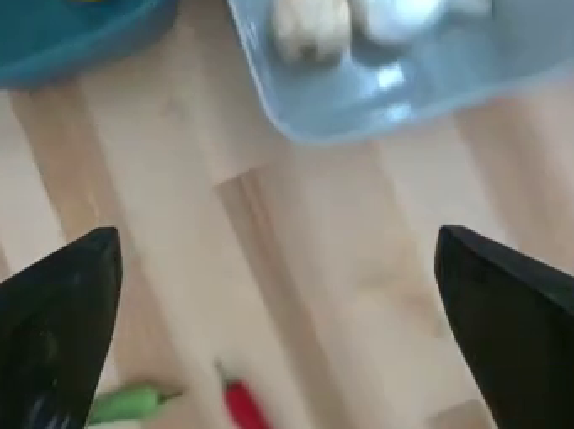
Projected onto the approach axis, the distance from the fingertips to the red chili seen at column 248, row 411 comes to 125 millimeters.
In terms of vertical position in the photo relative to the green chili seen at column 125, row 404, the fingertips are further up.
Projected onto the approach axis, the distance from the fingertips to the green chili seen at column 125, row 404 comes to 128 millimeters.
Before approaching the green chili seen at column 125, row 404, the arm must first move 65 millimeters to the left and 167 millimeters down.
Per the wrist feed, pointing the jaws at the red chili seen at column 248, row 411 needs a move down.
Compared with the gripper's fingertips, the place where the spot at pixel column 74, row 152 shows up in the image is higher.
